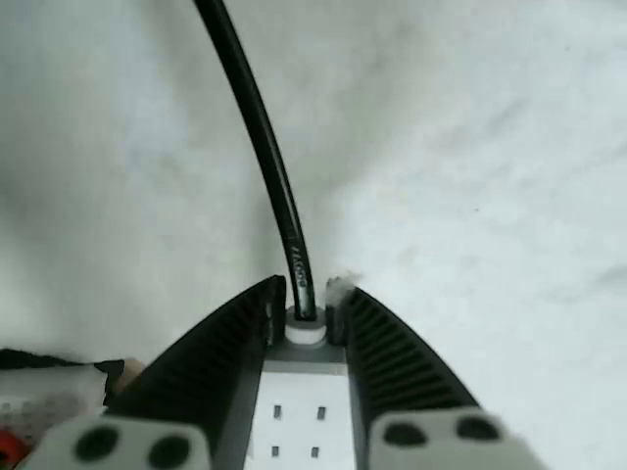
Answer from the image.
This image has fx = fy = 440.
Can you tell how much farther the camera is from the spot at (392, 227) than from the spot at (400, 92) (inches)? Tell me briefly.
Just about 0.9 inches.
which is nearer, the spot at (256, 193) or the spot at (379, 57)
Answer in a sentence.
The closer one is the spot at (379, 57).
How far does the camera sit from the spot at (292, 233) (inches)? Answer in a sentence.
It's 4.5 inches away.
